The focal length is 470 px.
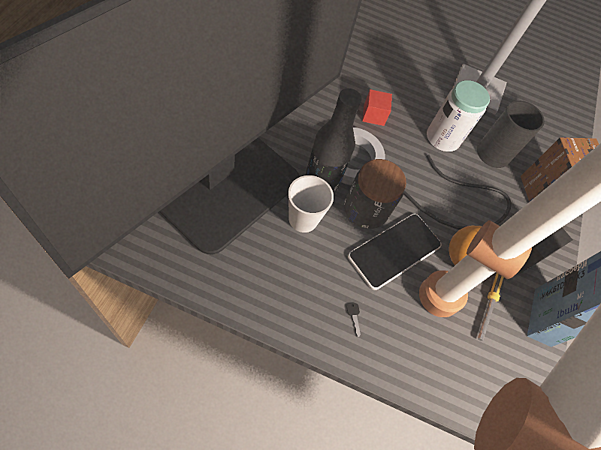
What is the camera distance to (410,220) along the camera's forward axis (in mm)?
799

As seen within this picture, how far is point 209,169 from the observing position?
0.694 metres

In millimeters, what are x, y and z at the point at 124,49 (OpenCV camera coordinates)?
(-155, -155, 413)

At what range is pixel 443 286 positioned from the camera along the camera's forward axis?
2.266ft

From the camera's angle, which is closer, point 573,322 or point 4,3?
point 4,3

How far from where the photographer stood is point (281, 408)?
1.213 metres

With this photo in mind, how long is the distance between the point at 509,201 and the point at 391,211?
260 millimetres

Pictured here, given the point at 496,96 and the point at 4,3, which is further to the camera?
the point at 496,96

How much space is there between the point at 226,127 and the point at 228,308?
10.36 inches

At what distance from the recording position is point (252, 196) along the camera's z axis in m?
0.775

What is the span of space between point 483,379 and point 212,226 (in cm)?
47.3

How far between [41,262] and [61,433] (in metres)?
0.459

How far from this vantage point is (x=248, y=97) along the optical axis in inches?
25.15

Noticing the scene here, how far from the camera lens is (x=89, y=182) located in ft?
1.647

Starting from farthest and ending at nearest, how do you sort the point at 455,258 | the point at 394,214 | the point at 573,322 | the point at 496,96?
the point at 496,96 → the point at 394,214 → the point at 455,258 → the point at 573,322

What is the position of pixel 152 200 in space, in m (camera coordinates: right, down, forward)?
(-0.199, -0.033, 0.629)

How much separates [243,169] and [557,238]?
0.525 m

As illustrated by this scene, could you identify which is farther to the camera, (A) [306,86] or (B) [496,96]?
(B) [496,96]

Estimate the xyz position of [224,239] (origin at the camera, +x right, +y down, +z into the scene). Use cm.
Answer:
(-11.8, 2.3, 73.2)

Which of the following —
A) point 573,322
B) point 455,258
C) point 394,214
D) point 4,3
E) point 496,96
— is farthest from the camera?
point 496,96

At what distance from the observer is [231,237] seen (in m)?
0.735

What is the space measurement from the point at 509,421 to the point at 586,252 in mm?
1576

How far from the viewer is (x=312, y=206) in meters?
0.779
